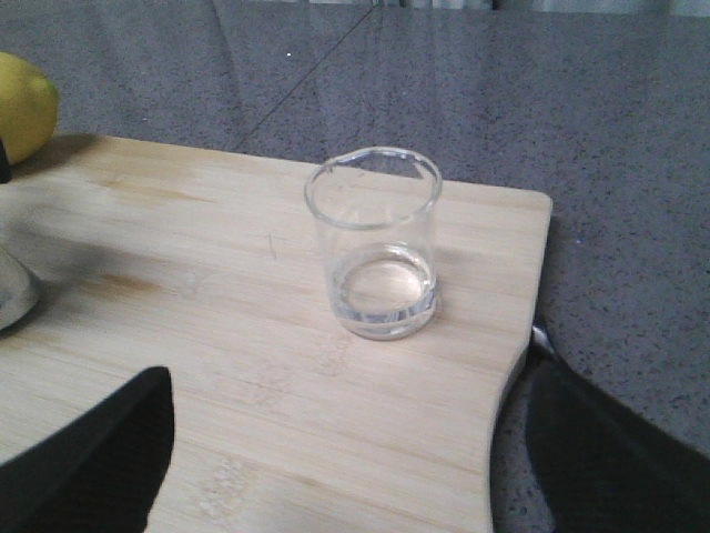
Guess how far pixel x=99, y=510 is from the lens.
Options: 5.0 cm | 8.6 cm | 14.7 cm
8.6 cm
Guess how far pixel x=100, y=347 is from the lens.
Options: 22.6 cm | 33.3 cm
22.6 cm
Guess how far pixel x=581, y=274 is from the lens.
Options: 82.6 cm | 46.0 cm | 25.6 cm
25.6 cm
Guess how far pixel x=599, y=500 is from the lens.
Options: 18.2 cm | 37.8 cm | 8.8 cm | 4.2 cm
8.8 cm
